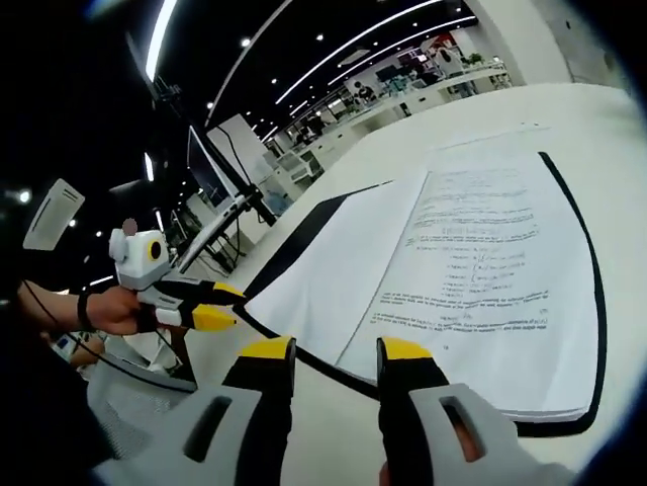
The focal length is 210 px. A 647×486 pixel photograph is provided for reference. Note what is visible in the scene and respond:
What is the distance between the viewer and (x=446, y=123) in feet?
1.549

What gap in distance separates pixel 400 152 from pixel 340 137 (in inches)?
89.24

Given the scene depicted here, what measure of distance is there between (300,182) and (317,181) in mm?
2781

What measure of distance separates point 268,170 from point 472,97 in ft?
13.646

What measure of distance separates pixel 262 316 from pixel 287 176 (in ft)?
11.193

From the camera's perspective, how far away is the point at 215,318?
7.38 inches

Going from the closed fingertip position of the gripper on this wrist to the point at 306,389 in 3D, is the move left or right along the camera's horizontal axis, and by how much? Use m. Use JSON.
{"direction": "left", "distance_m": 0.025}

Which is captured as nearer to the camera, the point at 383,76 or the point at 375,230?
the point at 375,230

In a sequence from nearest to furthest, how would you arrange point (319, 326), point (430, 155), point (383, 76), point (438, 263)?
point (438, 263) < point (319, 326) < point (430, 155) < point (383, 76)

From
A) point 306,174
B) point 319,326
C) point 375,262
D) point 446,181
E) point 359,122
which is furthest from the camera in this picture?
point 306,174

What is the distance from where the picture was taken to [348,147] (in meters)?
2.442

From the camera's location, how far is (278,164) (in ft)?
10.766

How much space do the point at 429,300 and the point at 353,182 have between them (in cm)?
40.2

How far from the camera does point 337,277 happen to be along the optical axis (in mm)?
239

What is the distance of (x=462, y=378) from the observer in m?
0.087

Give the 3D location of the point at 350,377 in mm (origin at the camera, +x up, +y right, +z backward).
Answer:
(-100, 15, -145)

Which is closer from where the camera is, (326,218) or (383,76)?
(326,218)

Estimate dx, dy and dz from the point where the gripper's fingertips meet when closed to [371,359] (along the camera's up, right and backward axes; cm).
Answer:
(-1.7, 2.4, -1.0)

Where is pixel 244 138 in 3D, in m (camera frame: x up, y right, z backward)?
(2.440, -1.934, -4.018)

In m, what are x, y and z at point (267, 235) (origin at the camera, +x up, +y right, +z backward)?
(0.037, -0.183, -0.594)

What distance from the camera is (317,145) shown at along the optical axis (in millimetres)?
2723

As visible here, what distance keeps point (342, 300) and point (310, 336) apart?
47 mm

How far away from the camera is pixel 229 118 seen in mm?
3874

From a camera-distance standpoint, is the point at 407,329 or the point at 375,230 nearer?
the point at 407,329

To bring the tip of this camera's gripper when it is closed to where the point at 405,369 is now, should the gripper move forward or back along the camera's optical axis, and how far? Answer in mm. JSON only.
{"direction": "back", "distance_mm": 51}

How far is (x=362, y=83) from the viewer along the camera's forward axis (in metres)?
4.250

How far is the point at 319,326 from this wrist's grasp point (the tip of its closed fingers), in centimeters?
7.1
